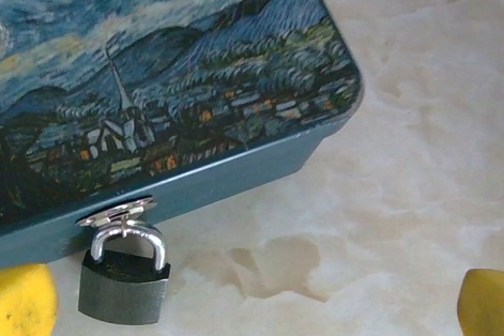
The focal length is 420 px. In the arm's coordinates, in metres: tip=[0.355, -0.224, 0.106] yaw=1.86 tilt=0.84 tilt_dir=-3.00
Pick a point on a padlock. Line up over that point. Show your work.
Padlock: at (124, 276)
Spot straight below the gripper: (221, 293)
Offset right in the image: about -0.037 m
Offset up in the image: about 0.005 m
Image right, in the arm's axes = (cos(yaw), sin(yaw)) = (cos(1.86), sin(1.86)) = (-0.285, 0.958)
Image up, in the arm's axes = (-sin(yaw), cos(yaw)) = (-0.958, -0.285)
Move = offset right * image right + offset up * image up = -0.037 * (-0.285, 0.958) + 0.005 * (-0.958, -0.285) = (0.006, -0.037) m
New position = tip + move = (0.355, -0.224) + (0.006, -0.037) = (0.361, -0.261) m
Distance to move = sqrt(0.006^2 + (-0.037)^2) = 0.037 m
Lined up to begin with (within 0.02 m)? 0.037 >= 0.02, so no
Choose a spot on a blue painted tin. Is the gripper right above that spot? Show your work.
Blue painted tin: at (111, 35)
Spot straight below the gripper: (221, 293)
Offset right in the image: about -0.044 m
Offset up in the image: about 0.074 m
Image right, in the arm's axes = (cos(yaw), sin(yaw)) = (cos(1.86), sin(1.86)) = (-0.285, 0.958)
Image up, in the arm's axes = (-sin(yaw), cos(yaw)) = (-0.958, -0.285)
Move = offset right * image right + offset up * image up = -0.044 * (-0.285, 0.958) + 0.074 * (-0.958, -0.285) = (-0.058, -0.063) m
New position = tip + move = (0.355, -0.224) + (-0.058, -0.063) = (0.297, -0.287) m
Distance to move = sqrt((-0.058)^2 + (-0.063)^2) = 0.086 m
Lined up (within 0.02 m)? 0.086 >= 0.02, so no
